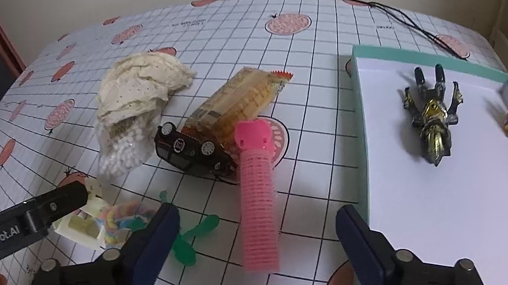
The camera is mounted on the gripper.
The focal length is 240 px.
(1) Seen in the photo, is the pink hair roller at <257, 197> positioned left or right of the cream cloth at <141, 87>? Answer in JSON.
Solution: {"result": "right"}
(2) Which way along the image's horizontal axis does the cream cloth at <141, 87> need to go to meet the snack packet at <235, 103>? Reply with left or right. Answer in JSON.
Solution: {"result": "right"}
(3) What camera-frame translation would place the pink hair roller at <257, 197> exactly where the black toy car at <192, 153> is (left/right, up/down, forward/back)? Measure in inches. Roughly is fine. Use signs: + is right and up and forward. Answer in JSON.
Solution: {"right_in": -2, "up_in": 1, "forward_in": 1}
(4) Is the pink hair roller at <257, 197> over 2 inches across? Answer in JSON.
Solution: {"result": false}
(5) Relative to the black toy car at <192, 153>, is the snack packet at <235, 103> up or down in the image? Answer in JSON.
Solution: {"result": "up"}
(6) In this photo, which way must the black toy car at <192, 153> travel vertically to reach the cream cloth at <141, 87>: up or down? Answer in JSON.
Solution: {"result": "up"}
